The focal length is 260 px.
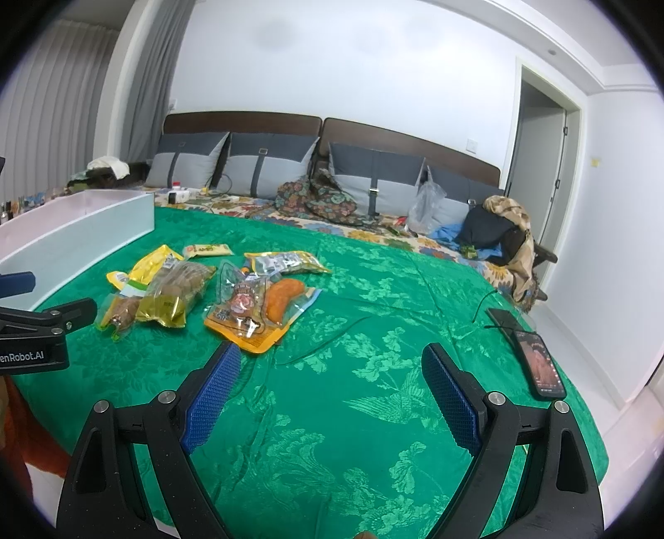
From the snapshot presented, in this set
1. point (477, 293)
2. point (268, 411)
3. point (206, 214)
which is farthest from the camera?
point (206, 214)

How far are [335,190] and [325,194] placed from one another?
2.46 inches

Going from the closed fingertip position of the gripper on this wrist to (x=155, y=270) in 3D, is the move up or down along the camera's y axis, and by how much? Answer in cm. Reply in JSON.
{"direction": "up", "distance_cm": 4.3}

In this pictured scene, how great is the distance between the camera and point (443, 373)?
0.285ft

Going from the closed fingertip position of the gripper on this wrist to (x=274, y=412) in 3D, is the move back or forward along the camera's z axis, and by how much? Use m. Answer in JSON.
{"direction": "forward", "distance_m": 0.080}

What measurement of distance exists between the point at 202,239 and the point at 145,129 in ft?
5.91

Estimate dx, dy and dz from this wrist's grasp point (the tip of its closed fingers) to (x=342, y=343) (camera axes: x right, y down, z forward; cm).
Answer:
(1.7, 5.1, 19.0)

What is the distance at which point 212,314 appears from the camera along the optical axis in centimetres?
27.4

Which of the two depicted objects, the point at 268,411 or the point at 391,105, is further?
the point at 391,105

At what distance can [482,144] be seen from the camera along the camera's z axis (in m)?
1.43

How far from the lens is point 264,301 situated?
31.5cm

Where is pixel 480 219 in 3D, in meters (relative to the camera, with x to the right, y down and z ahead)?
(0.863, -0.309, 1.255)

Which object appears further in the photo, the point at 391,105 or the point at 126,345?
the point at 391,105

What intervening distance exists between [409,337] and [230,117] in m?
1.81

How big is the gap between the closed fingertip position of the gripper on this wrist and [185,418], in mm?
83

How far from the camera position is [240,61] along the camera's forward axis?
52.95 inches

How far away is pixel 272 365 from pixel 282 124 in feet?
5.36

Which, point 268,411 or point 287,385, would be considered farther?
point 287,385

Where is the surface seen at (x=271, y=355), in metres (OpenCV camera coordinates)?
(-0.065, 0.091, 0.275)

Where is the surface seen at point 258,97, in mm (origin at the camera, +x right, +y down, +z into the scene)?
(-494, -1244, 1444)

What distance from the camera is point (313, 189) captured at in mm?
1428

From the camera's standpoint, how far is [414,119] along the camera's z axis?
1.43 meters

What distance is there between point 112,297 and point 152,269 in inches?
4.58

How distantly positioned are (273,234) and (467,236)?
108.2 cm

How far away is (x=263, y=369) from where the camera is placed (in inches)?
10.01

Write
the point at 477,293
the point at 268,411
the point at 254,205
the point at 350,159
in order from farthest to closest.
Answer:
the point at 350,159, the point at 254,205, the point at 477,293, the point at 268,411

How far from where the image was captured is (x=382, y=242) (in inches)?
40.89
